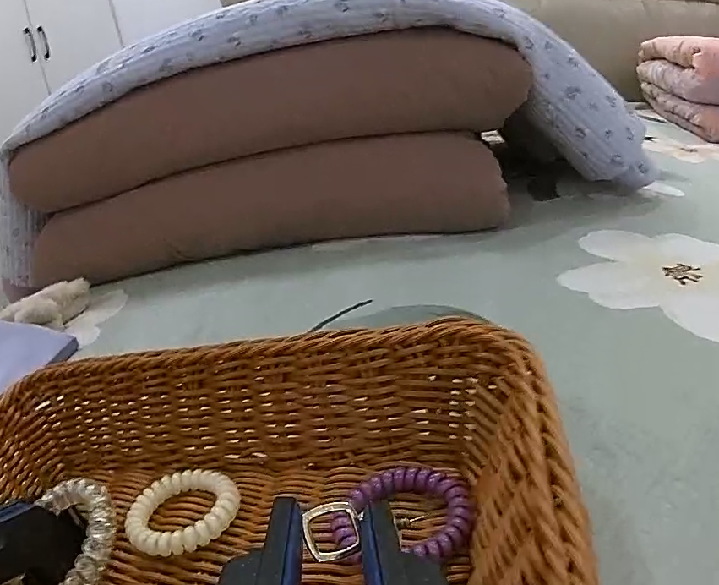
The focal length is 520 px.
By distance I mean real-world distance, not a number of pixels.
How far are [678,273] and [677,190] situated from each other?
0.880 ft

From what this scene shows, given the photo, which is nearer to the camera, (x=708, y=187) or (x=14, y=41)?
(x=708, y=187)

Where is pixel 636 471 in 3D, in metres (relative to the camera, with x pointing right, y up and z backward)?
(0.129, -0.076, -0.203)

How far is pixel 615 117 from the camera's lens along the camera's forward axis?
0.494 m

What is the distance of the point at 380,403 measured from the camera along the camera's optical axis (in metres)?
0.228

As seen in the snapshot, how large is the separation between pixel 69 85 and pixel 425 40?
16.19 inches

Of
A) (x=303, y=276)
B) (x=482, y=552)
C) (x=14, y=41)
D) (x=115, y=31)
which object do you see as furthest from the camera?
(x=115, y=31)

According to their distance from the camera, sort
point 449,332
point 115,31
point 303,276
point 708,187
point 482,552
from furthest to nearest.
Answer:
point 115,31, point 708,187, point 303,276, point 449,332, point 482,552

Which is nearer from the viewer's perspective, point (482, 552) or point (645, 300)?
point (482, 552)

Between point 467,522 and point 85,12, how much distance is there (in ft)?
6.696

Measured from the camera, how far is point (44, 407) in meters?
0.259

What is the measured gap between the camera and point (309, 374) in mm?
233

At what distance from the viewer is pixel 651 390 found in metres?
0.250

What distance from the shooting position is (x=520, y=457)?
6.22 inches

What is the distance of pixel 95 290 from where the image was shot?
0.594 meters

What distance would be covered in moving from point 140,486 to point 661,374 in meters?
0.294

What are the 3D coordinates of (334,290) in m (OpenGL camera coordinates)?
(-0.021, 0.002, -0.440)

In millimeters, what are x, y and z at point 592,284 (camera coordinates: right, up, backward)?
(179, 11, -373)

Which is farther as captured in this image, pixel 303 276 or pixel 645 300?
pixel 303 276

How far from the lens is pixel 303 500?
0.211 metres

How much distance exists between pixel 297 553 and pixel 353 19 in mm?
503

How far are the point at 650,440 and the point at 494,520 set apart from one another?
0.374 ft

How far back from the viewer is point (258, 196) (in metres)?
0.530
